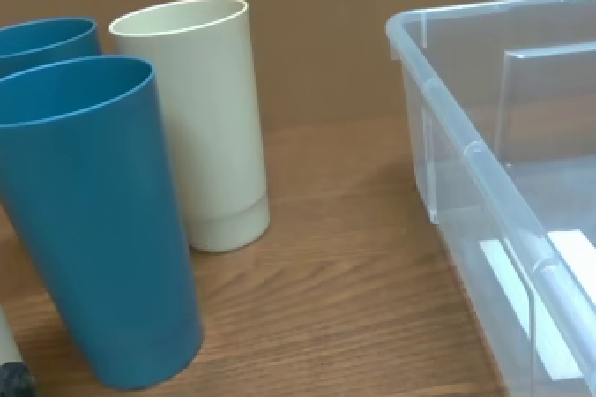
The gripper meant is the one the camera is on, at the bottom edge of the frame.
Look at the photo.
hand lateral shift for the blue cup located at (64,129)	10.5cm to the left.
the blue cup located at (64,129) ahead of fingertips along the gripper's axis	14.9cm.
